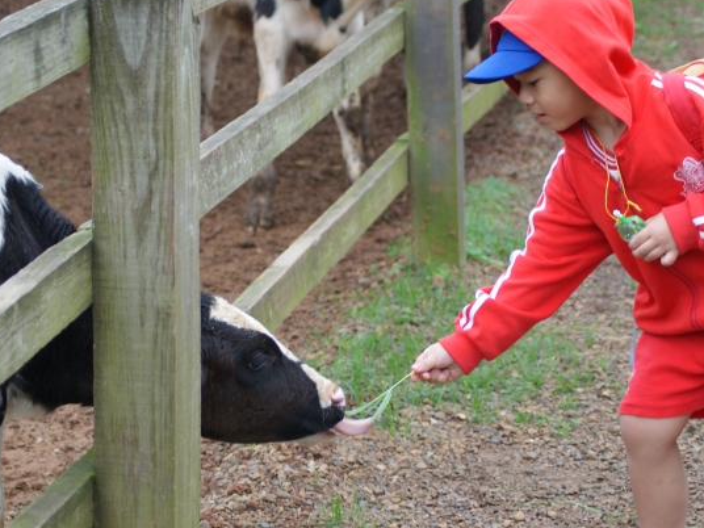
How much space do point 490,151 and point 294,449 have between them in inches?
259

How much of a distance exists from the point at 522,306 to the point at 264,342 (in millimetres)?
736

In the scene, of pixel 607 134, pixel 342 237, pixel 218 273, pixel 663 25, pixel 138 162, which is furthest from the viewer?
pixel 663 25

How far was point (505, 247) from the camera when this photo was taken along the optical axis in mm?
10447

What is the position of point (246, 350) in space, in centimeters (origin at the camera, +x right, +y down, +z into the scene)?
(-26, 21, 566)

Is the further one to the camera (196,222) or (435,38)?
(435,38)

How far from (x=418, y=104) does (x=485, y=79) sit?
16.4 ft

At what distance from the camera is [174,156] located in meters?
4.10

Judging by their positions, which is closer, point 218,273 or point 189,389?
point 189,389

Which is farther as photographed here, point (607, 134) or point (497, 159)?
point (497, 159)

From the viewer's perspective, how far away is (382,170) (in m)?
9.27

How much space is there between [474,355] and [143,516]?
3.68 feet

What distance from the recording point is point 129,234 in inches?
164

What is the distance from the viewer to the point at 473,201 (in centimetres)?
1162

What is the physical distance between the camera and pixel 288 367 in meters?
5.82

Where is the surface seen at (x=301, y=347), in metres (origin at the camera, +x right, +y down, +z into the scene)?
(-0.19, 0.32, 8.77)

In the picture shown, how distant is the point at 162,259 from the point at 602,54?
3.28 ft

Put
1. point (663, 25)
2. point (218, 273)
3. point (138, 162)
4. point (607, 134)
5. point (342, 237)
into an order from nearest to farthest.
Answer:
point (138, 162) → point (607, 134) → point (342, 237) → point (218, 273) → point (663, 25)

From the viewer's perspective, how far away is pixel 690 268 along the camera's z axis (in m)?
4.85

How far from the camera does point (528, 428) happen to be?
751cm

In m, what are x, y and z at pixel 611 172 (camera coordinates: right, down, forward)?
(0.55, -0.19, 4.86)

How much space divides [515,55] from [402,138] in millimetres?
5206

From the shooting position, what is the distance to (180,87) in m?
4.12
